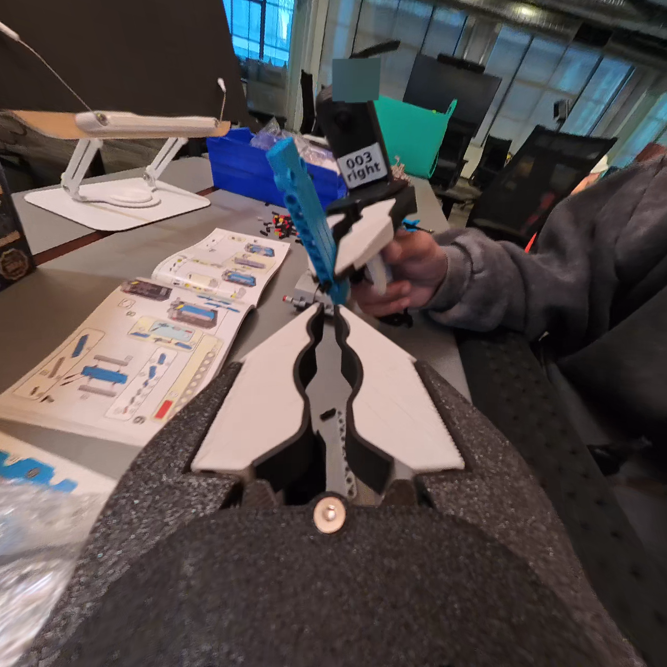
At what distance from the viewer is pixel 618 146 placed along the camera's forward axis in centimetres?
496.1

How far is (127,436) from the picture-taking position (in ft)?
0.65

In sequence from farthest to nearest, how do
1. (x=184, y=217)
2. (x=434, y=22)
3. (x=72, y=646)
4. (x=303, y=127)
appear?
(x=434, y=22) > (x=303, y=127) > (x=184, y=217) > (x=72, y=646)

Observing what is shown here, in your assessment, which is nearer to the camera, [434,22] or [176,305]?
[176,305]

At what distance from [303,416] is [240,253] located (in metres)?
0.40

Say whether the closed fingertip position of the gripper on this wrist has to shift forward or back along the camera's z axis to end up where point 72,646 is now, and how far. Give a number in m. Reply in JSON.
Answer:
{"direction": "back", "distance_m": 0.115}

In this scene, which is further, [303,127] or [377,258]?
[303,127]

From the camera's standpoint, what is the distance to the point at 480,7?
4.34 metres

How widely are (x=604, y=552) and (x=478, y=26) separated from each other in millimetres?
7235

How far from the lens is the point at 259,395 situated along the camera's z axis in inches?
3.21

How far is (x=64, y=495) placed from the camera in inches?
5.94

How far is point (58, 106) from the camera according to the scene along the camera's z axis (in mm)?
290

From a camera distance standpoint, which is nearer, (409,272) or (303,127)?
(409,272)

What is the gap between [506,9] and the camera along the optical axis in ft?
14.17

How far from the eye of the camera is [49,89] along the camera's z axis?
282 millimetres

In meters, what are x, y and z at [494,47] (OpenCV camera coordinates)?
(2.754, -4.889, 4.777)

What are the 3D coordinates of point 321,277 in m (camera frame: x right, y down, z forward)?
(-0.007, -0.032, 0.158)

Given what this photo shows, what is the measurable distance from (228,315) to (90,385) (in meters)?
0.12

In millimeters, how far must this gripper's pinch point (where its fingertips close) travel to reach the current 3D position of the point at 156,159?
555

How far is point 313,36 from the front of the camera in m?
4.97

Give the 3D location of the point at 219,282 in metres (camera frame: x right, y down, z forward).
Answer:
(-0.140, -0.063, 0.343)

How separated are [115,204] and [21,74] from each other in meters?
0.20

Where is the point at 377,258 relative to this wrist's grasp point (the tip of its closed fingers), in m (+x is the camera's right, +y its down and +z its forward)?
(0.032, -0.040, 0.049)

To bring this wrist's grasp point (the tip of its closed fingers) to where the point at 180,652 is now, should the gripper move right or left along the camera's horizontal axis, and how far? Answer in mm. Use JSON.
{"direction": "left", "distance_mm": 20}

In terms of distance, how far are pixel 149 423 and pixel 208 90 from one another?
0.53m

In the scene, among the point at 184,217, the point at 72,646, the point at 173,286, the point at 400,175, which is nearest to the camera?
the point at 72,646

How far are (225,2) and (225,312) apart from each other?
7162 millimetres
